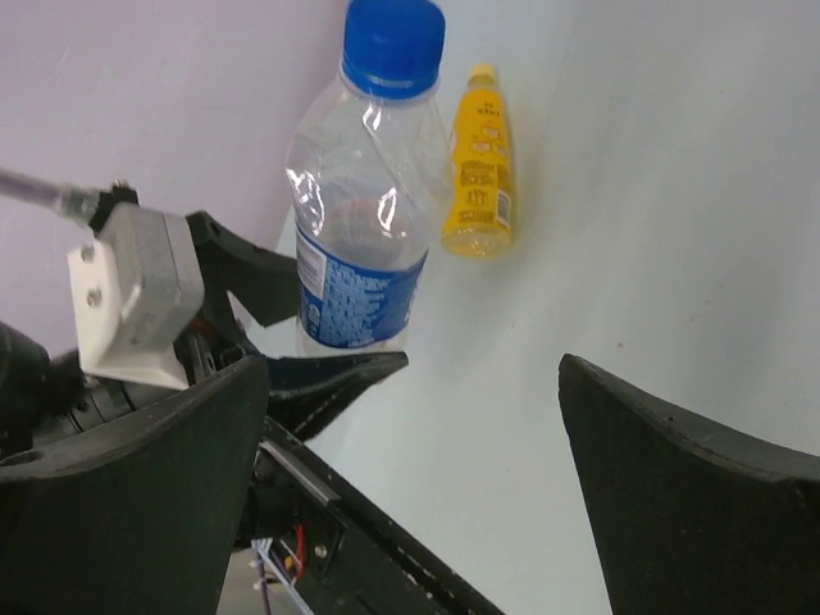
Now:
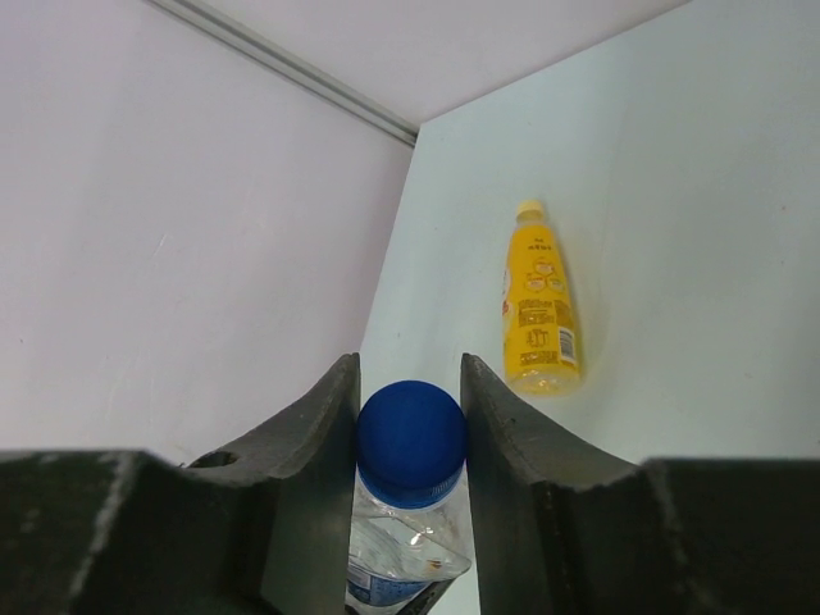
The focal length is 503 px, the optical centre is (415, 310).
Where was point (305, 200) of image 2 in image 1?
[238, 38]
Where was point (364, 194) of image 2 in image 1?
[304, 43]
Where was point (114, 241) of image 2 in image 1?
[0, 41]
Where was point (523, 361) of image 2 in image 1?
[460, 219]
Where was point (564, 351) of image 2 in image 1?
[500, 213]
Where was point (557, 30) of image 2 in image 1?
out of view
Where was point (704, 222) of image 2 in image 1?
[647, 102]
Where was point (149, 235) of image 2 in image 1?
[47, 43]
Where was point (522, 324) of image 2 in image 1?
[463, 184]
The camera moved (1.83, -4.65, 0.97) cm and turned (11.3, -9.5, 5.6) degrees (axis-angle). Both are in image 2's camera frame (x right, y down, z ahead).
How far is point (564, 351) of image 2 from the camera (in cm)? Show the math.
Match in image 1: (500, 213)
Lens distortion: small
Without the rotation = (500, 213) rotated by (-11.3, 9.5, -5.6) degrees = (581, 299)
Disparity in y = 299 − 351 = -52 px
Pixels from centre = 299 − 310 = -11 px
Depth = (focal length × move down − pixels from centre × move ahead) ÷ disparity = (503 × (-4.65) − (-11) × 0.97) ÷ (-52) = (-2338.95 − (-10.67)) ÷ (-52) = -2328.28 ÷ (-52) = 44.8 cm
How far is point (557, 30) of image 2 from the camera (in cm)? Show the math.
Match in image 1: out of view, so can't triangulate
Depth ≈ 58.1 cm
